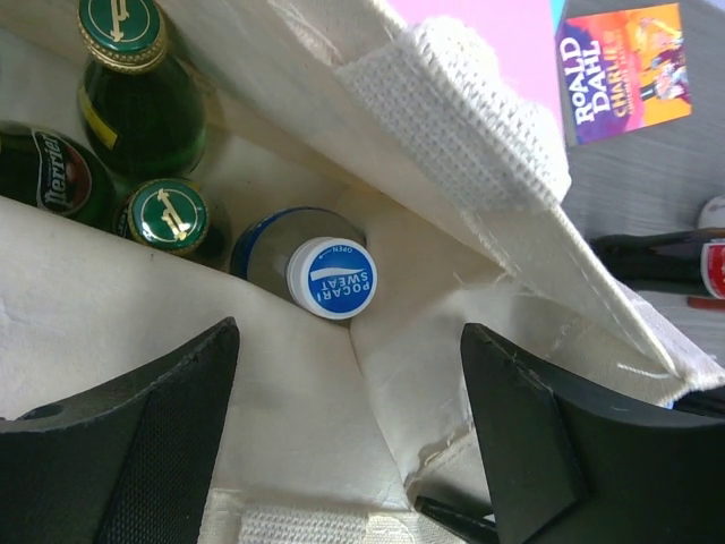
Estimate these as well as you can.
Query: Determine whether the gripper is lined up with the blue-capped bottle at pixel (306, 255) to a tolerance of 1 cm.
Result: no
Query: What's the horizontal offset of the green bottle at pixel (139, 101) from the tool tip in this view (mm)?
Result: left 96 mm
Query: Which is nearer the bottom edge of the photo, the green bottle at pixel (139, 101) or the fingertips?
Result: the fingertips
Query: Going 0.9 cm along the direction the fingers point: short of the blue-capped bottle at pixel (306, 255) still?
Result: yes
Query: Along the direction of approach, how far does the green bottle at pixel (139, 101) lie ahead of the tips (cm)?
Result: 10.4 cm
